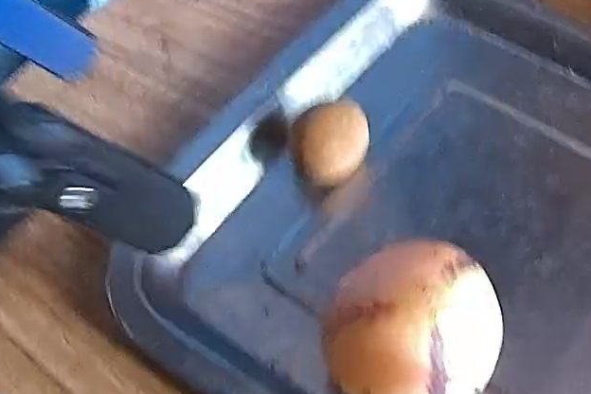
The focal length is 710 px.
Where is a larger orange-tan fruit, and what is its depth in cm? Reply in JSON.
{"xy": [412, 333], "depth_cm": 17.6}
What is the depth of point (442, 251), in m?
0.191
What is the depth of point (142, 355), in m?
0.213
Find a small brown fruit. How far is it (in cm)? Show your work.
Location: (332, 143)
Endpoints: (293, 164), (369, 125)
Apparent size = √((369 - 293)² + (164 - 125)²) = 85 px
Physical size ≈ 2.9 cm
Depth = focal length · physical size / apparent size = 710 · 2.9 / 85 = 24.2 cm
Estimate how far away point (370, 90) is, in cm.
26.9
